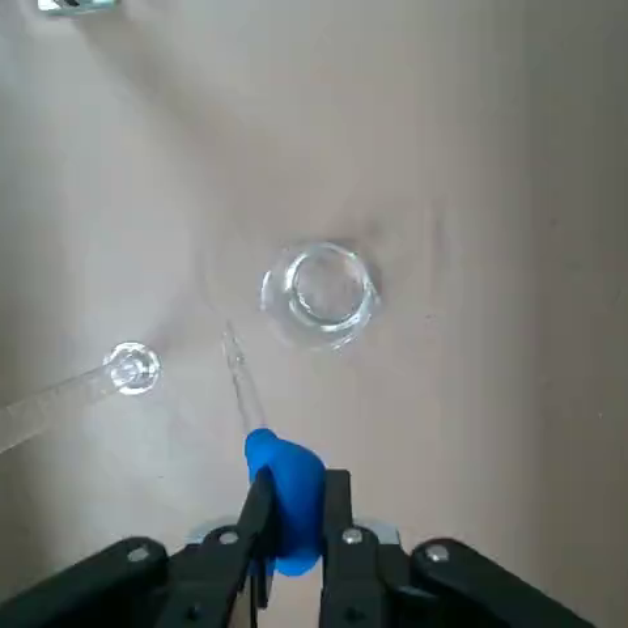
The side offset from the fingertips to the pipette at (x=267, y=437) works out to 12 mm left.
